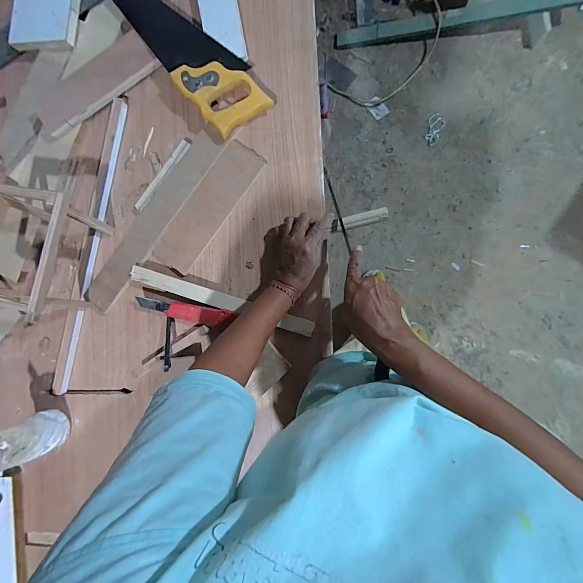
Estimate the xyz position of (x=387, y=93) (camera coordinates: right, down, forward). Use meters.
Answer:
(0.361, -0.748, 1.215)

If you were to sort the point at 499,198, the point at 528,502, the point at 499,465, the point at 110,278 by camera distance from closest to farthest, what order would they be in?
the point at 528,502 < the point at 499,465 < the point at 110,278 < the point at 499,198

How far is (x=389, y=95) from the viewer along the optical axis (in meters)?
1.213

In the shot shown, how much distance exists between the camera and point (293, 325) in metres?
0.496

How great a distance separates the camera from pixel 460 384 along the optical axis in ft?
1.033

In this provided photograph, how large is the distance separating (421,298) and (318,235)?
33.85 inches

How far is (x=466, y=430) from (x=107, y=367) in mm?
535

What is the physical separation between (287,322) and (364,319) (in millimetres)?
161

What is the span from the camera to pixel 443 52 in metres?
1.167

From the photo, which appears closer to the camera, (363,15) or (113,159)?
(113,159)

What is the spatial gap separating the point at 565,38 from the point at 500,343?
1.074 metres

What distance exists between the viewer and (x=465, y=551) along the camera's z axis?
0.605ft

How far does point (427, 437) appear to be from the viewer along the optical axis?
248 millimetres

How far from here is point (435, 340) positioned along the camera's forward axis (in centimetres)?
114.9

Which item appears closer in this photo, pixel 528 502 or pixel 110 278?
pixel 528 502

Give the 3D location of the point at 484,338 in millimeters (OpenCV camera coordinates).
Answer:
(676, 163, 1137)

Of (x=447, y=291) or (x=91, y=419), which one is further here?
(x=447, y=291)

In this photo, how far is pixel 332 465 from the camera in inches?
8.04

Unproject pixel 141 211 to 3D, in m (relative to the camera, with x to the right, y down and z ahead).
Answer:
(-0.247, -0.131, 0.529)

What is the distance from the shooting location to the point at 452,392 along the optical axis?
310 millimetres

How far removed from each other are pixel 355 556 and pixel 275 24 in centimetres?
67.5

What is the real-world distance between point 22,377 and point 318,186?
1.999 feet

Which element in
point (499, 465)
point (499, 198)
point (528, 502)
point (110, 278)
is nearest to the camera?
point (528, 502)
